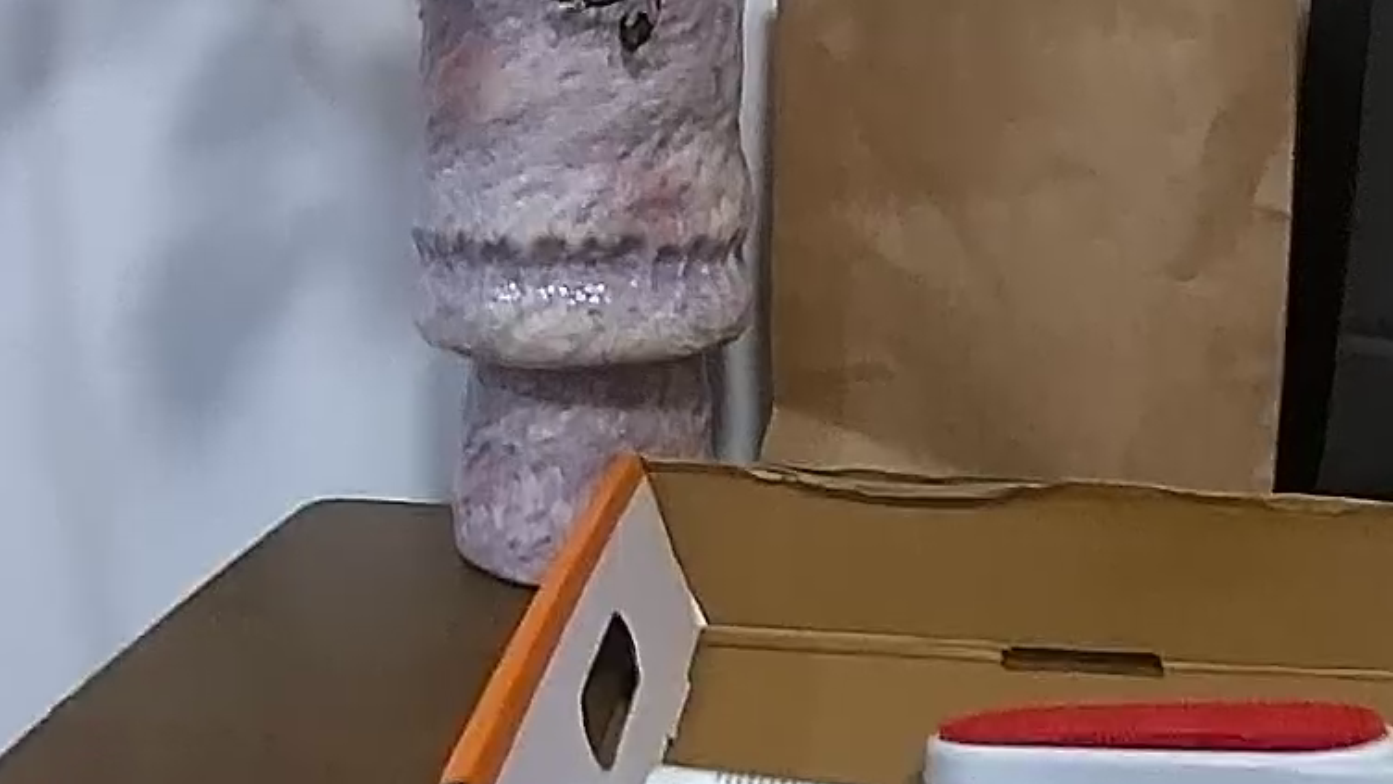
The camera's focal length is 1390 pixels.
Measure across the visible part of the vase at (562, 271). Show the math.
True size ≈ 12.4 cm
Edges: (419, 271), (749, 271)
Size in pixels = 749 − 419 = 330 px
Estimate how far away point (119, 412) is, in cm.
66.0
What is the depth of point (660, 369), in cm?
51.7
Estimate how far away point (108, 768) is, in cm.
39.6
